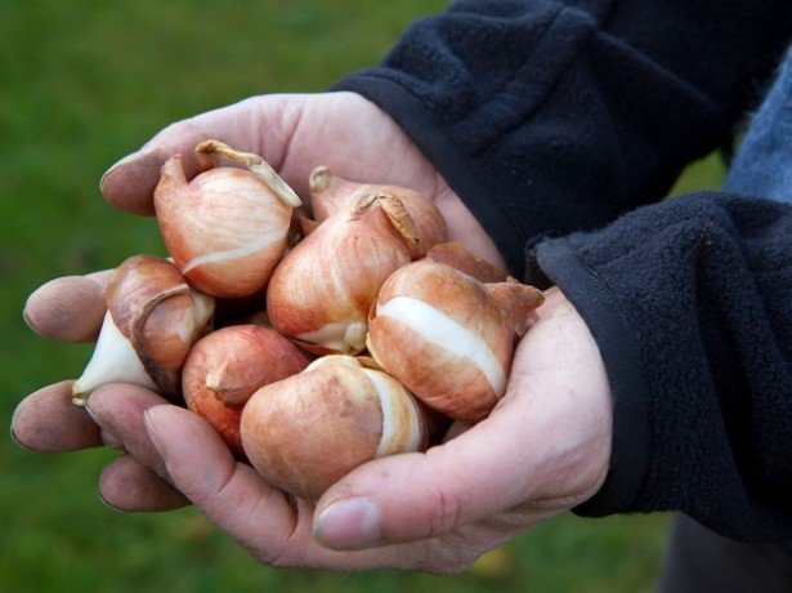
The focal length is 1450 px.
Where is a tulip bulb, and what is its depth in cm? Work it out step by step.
Pixel: (327, 424)
Endpoints: (244, 446), (415, 402)
Size in pixels = √((415 − 244)² + (446 − 402)²) = 177 px
Actual size ≈ 5.2 cm
Depth = focal length × actual size / size in pixels = 1450 × 5.2 / 177 = 42.6 cm
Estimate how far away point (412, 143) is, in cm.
55.8
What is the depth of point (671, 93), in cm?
54.9
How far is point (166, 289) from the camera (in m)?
0.48
